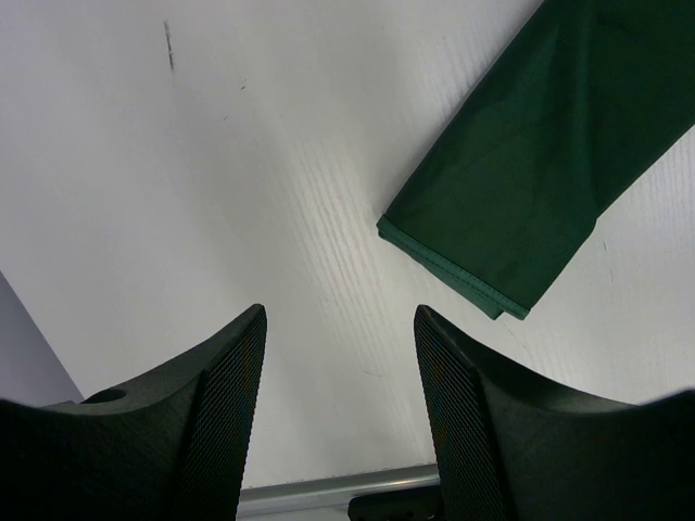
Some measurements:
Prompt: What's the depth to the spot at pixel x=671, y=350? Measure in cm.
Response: Estimated at 25.9 cm.

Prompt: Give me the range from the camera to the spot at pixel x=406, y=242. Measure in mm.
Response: 234 mm, roughly.

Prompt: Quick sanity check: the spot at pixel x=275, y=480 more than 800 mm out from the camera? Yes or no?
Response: No

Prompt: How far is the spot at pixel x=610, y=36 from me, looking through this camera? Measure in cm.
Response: Estimated at 18.8 cm.

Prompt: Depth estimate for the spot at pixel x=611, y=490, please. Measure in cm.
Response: 4.7 cm, roughly.

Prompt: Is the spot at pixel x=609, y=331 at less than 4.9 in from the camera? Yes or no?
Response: No

